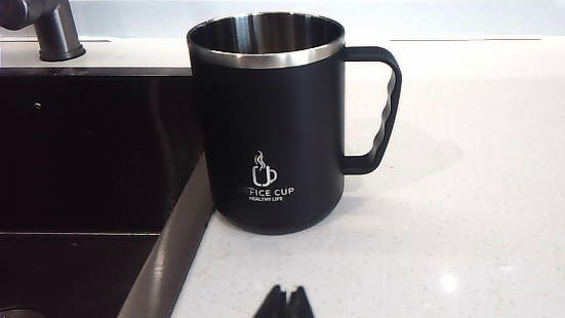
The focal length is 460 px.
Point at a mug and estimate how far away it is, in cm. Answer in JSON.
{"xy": [270, 123], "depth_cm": 23.0}
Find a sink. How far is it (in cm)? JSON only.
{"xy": [82, 152], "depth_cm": 50.2}
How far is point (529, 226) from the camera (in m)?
0.27
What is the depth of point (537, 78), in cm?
47.9
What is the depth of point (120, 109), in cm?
48.4
